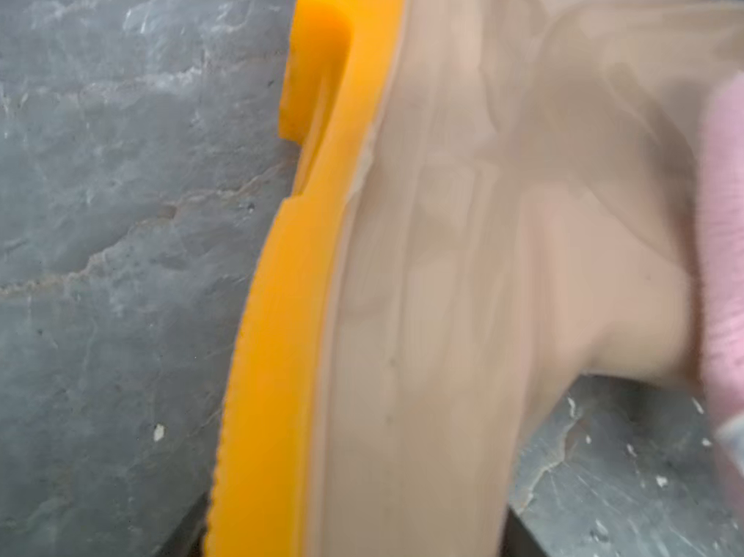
Query: Tell me how far the end effector's fingertips are from the thick orange-yellow sole at (349,14). Reply in plain English.
Result: It's 98 mm.
